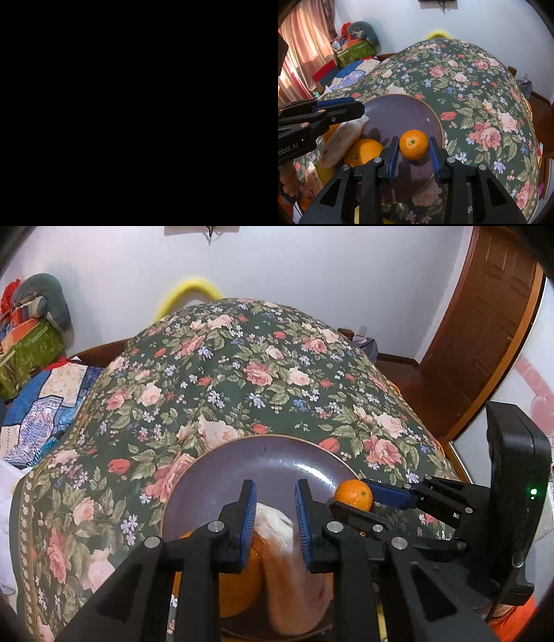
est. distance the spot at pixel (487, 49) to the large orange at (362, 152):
140.2 centimeters
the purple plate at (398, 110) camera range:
19.3 centimeters
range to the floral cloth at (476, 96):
19.6 centimeters
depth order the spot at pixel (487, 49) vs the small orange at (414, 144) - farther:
The spot at pixel (487, 49)
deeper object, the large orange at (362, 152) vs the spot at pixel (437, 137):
The spot at pixel (437, 137)
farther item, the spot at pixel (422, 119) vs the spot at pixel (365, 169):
The spot at pixel (422, 119)
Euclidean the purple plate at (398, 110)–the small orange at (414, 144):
10.2 centimeters
